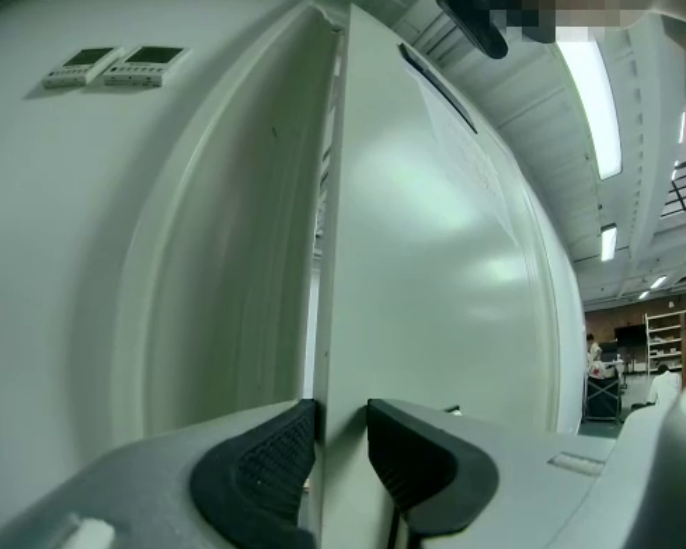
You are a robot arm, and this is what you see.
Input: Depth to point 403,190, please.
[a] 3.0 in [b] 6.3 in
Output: b
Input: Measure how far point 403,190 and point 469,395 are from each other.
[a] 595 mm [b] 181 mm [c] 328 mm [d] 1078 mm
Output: b
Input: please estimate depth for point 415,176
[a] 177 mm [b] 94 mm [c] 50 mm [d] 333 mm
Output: a
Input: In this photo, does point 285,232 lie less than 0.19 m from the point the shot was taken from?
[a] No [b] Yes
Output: b
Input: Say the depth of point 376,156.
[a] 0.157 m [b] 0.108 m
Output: a
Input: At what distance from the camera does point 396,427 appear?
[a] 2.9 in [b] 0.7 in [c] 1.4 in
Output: a
